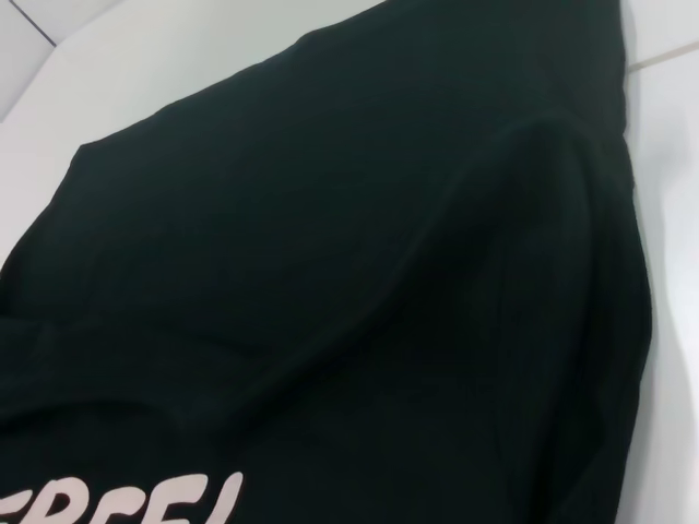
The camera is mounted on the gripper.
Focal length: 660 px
**Question:** State how much farther from the camera the surface at x=540, y=61 is than the surface at x=529, y=346.
**Answer:** Around 10.9 cm, I think.

**Question:** Of the surface at x=208, y=309 and the surface at x=629, y=119, which one is farther from the camera?
**Answer:** I think the surface at x=208, y=309.

**Question:** Taking 40 cm as the threshold, is the surface at x=478, y=345 beyond it from the camera? Return a boolean.
**Answer:** False

**Question:** How far into the scene is the surface at x=561, y=82, counting from the camera?
**Answer:** The surface at x=561, y=82 sits about 34.5 cm away.

**Question:** Could you tell me how far apart the surface at x=540, y=61 and the surface at x=529, y=346 really are?
**Answer:** Approximately 18.3 cm.

